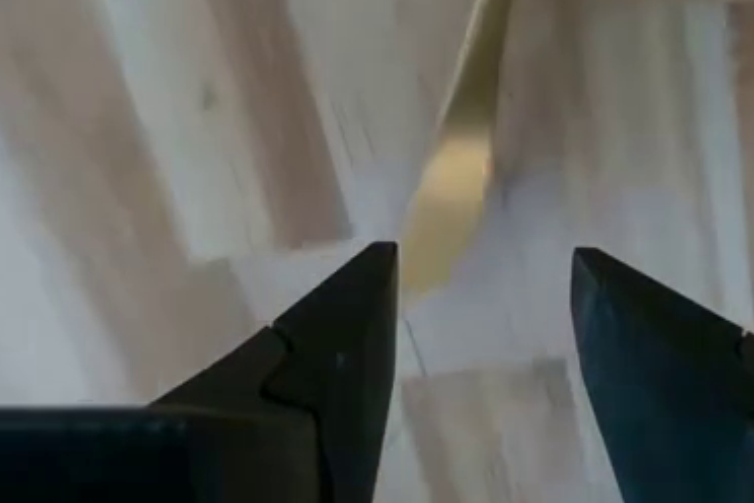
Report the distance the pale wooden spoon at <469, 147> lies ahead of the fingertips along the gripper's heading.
0.045 m
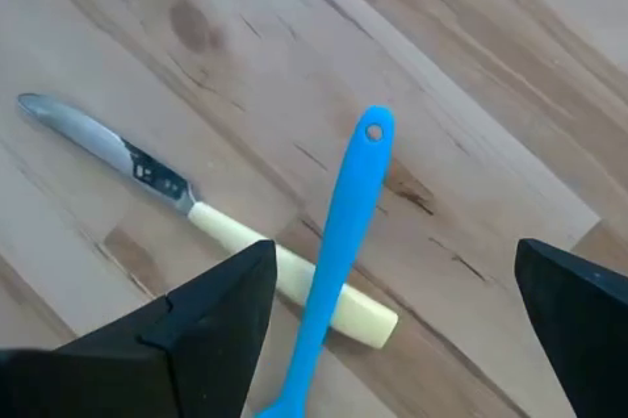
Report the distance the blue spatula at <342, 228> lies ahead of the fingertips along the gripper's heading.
0.062 m
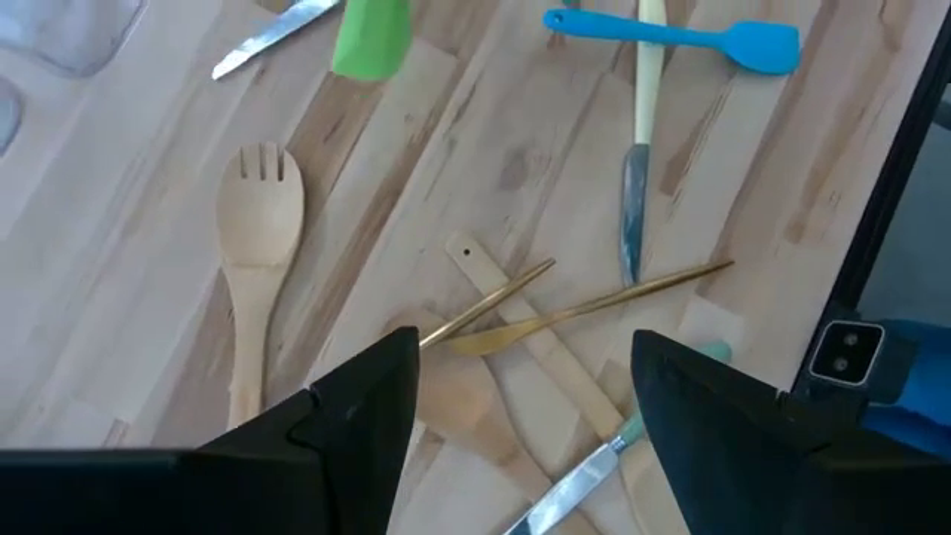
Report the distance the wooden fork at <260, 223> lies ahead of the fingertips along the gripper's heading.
0.224 m
